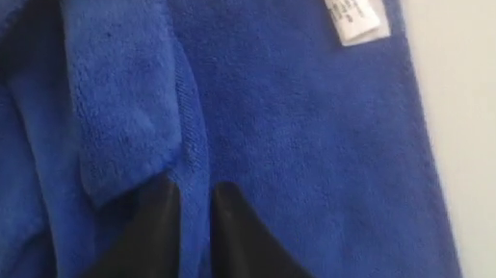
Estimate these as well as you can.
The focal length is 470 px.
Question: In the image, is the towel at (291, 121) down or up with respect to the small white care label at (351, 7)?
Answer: Down

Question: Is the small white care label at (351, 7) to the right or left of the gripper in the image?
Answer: Right

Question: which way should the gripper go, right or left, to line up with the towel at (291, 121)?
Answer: Right

